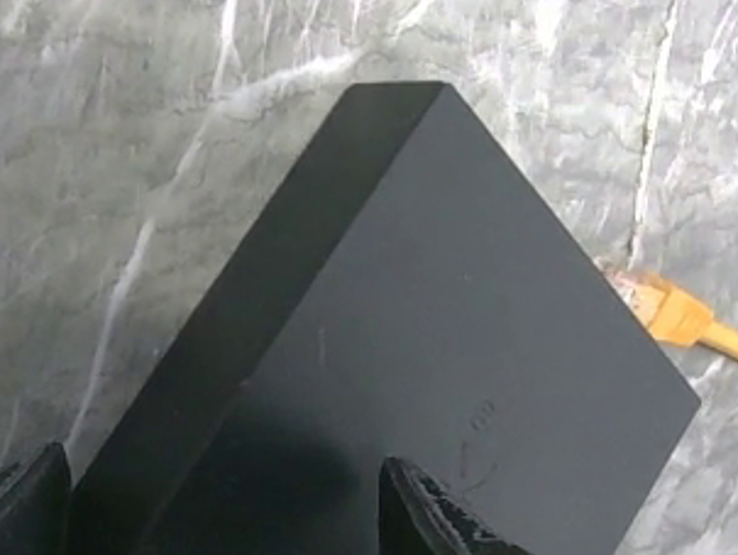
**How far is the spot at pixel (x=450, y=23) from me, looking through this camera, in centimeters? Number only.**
18.4

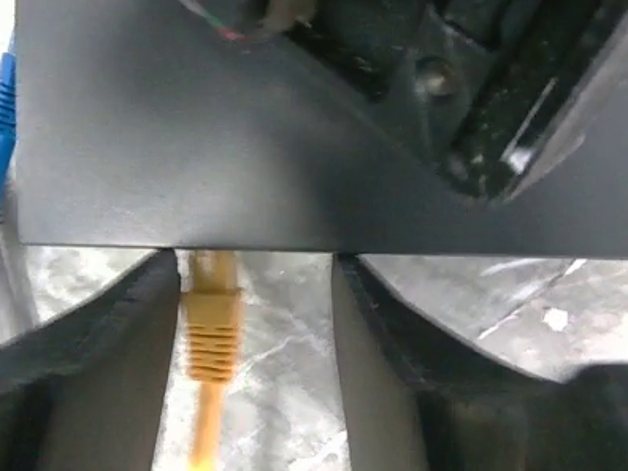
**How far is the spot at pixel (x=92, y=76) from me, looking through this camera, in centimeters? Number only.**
14.3

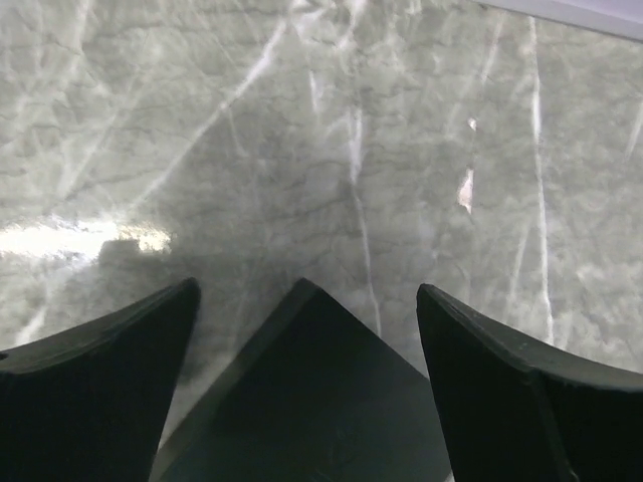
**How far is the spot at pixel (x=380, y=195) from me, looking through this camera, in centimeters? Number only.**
17.3

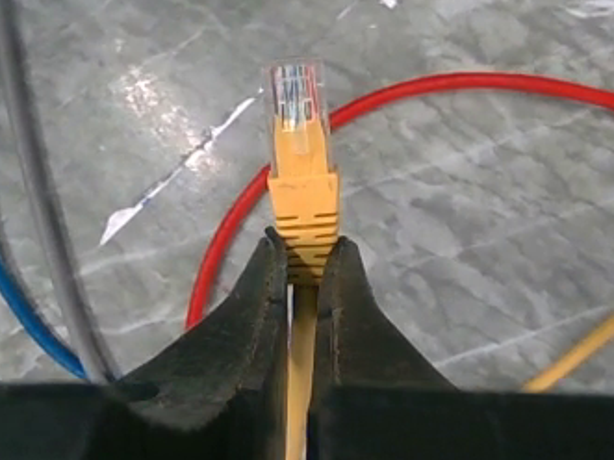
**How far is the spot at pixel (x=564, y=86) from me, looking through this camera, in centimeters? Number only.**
25.8

